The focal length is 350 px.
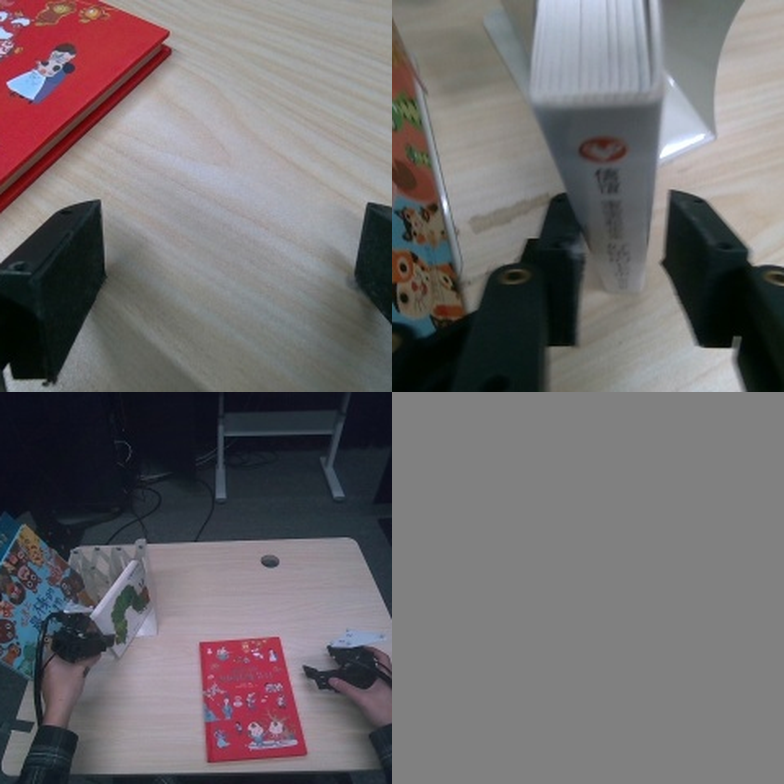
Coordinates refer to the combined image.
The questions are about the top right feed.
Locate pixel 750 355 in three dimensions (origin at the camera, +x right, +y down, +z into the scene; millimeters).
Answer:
(32, 31, 68)

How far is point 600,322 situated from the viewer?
0.494 feet

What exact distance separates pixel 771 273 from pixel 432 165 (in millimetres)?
151

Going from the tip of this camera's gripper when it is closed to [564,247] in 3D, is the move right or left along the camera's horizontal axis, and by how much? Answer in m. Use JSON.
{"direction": "left", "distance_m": 0.017}

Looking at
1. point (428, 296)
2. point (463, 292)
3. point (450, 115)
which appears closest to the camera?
point (428, 296)

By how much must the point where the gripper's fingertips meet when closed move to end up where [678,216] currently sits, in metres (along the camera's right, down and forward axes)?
(0.012, -0.001, -0.019)

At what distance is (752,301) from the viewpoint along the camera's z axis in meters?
0.07

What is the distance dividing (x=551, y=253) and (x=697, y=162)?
0.14 m

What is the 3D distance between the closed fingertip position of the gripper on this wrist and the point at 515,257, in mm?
68

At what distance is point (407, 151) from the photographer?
15.3cm

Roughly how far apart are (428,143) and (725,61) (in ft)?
0.60

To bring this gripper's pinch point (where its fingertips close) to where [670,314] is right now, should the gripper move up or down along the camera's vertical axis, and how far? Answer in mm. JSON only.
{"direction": "down", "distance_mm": 46}

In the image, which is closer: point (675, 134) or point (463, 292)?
point (463, 292)

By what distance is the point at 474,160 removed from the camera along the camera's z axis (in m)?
0.18

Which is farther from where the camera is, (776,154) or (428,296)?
(776,154)

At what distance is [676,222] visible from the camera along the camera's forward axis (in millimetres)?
94

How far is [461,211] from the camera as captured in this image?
0.17 metres

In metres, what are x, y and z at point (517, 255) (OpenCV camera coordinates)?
(-0.032, 0.027, 0.159)

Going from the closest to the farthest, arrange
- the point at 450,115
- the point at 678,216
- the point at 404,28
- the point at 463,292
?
the point at 678,216 < the point at 463,292 < the point at 450,115 < the point at 404,28

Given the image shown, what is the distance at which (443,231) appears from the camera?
0.15 meters

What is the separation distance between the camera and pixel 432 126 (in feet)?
0.60

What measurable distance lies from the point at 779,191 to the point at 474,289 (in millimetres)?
161

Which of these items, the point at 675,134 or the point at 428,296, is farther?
the point at 675,134

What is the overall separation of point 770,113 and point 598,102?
0.20 meters

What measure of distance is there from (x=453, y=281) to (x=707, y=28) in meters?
0.17

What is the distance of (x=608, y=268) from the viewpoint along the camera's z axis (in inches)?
4.26

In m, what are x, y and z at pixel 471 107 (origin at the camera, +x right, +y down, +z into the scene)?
(-0.062, -0.048, 0.189)
